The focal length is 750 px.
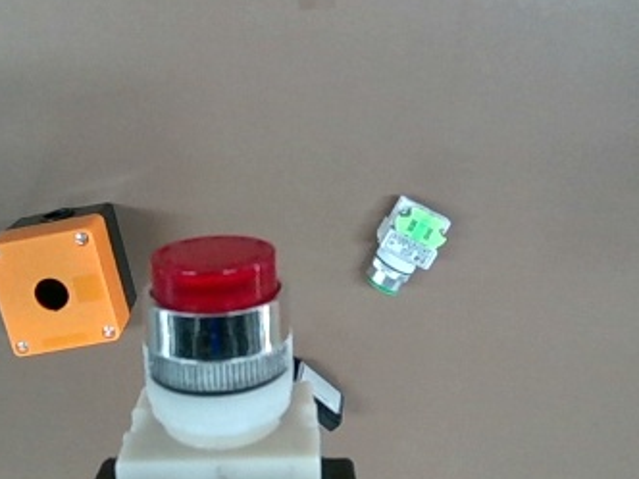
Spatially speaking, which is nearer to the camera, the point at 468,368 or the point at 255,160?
the point at 255,160

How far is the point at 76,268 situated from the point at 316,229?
0.165 metres

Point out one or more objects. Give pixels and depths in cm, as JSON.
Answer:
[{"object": "red button", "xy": [216, 327], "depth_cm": 12.6}, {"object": "green-capped button", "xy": [408, 241], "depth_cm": 50.1}]

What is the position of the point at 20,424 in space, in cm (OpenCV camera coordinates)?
(-22.8, 14.0, 55.7)

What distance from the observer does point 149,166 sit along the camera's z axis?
0.501 metres

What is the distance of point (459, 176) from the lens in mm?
516

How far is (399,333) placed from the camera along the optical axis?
0.550 m

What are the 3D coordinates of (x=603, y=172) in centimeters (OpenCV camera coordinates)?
(19.3, -4.6, 52.0)

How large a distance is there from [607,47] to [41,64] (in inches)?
14.60

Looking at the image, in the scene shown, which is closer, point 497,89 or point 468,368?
point 497,89

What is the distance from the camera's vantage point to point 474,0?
48.0cm

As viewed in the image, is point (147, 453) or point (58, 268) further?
point (58, 268)

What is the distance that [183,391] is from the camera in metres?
0.130

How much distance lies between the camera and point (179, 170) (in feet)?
1.651

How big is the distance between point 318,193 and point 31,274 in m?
0.195

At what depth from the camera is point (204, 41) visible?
478mm

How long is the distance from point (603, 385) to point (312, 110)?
0.987ft

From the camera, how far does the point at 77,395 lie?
552mm
